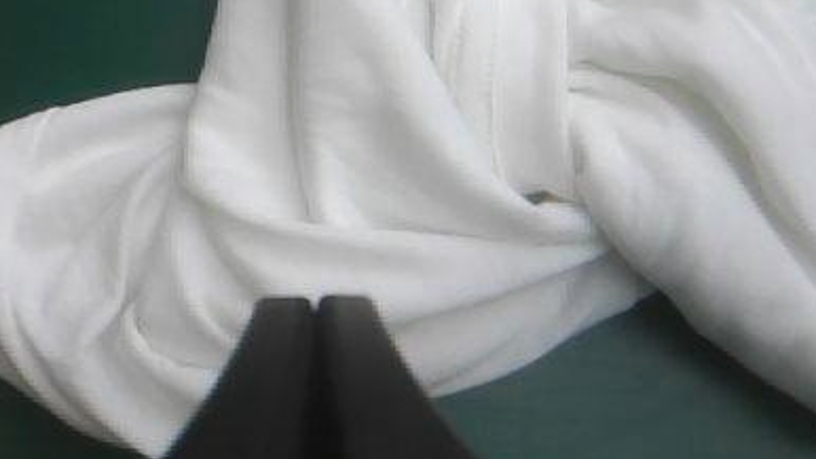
**Would the T-shirt at 491,62 remain out ahead of the end effector after it moves 18 centimetres forward? (Y/N)**
N

**How far must I translate sideways so my jaws align with the T-shirt at 491,62? (Unit: cm)**
right: 4 centimetres

